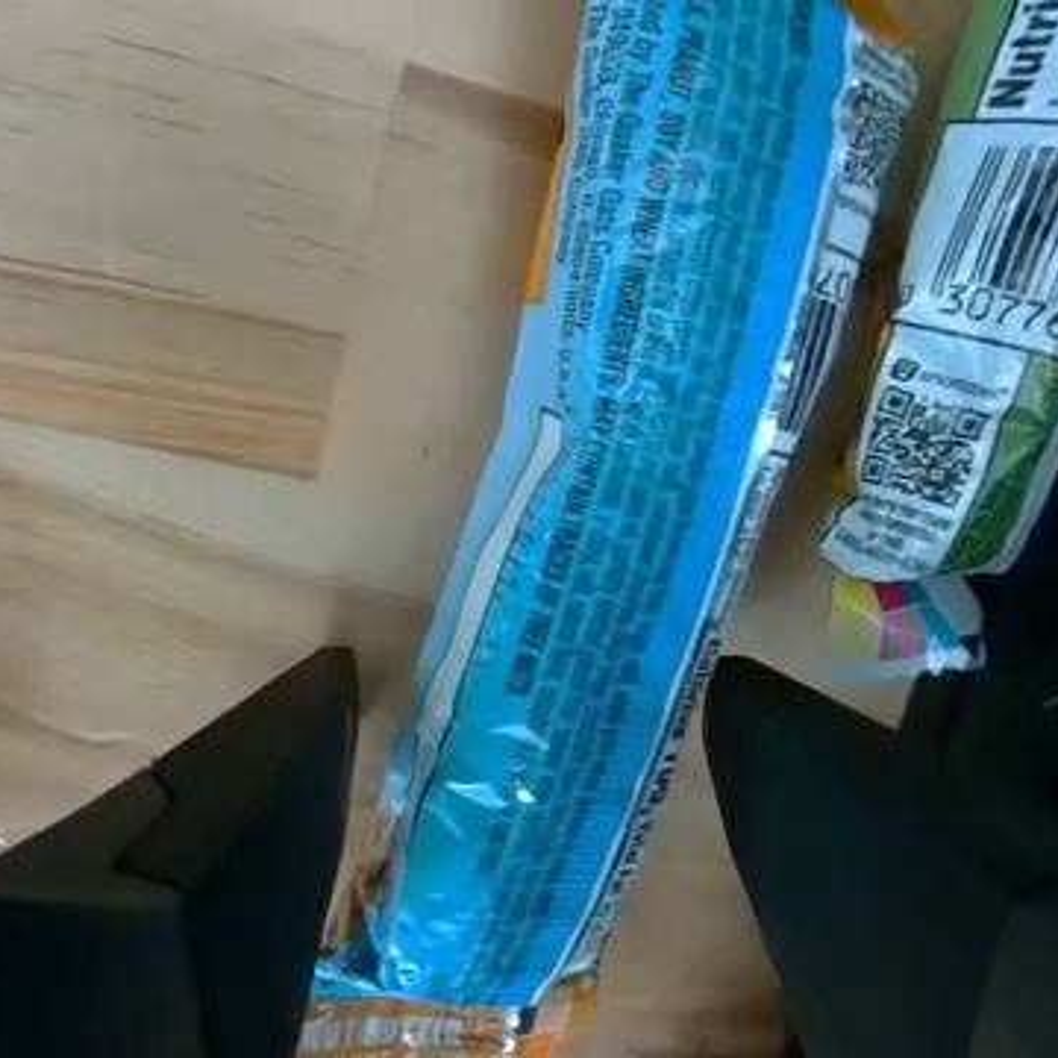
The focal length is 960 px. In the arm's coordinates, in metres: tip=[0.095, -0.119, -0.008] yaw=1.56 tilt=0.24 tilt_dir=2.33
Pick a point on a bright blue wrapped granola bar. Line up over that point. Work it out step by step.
Bright blue wrapped granola bar: pixel (648, 474)
Spot straight below the gripper: (550, 703)
Gap right in the picture ≈ 0.005 m
Gap up in the picture ≈ 0.028 m
Picture right, in the arm's axes = (cos(yaw), sin(yaw)) = (cos(1.56), sin(1.56)) = (0.011, 1.000)
Picture up, in the arm's axes = (-sin(yaw), cos(yaw)) = (-1.000, 0.011)
Move = gap right * picture right + gap up * picture up = 0.005 * (0.011, 1.000) + 0.028 * (-1.000, 0.011) = (-0.028, 0.005) m
New position = tip + move = (0.095, -0.119) + (-0.028, 0.005) = (0.067, -0.114) m
Length of the move = sqrt((-0.028)^2 + 0.005^2) = 0.028 m
Lined up to begin with (within 0.02 m)? 0.028 >= 0.02, so no
